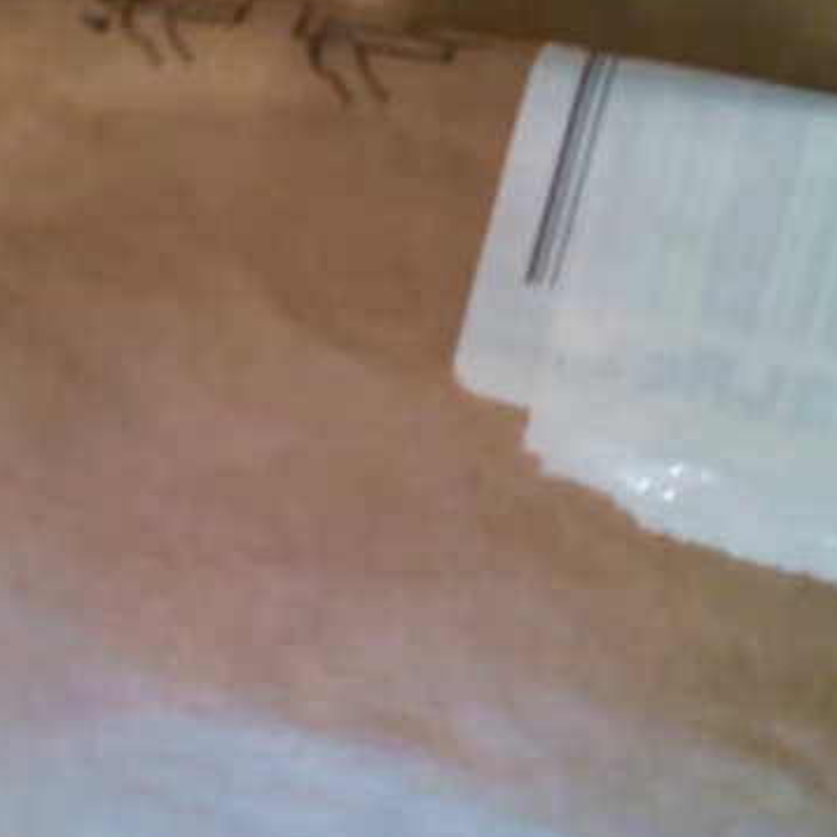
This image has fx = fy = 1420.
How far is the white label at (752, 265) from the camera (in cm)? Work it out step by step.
Physical size ≈ 4.6 cm
Opposite edges: (679, 537), (799, 93)
Size in pixels = √((799 - 679)² + (537 - 93)²) = 460 px
Distance = focal length · physical size / size in pixels = 1420 · 4.6 / 460 = 14.2 cm
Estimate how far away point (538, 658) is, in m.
0.16
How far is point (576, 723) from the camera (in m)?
0.16
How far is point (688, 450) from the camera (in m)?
0.14
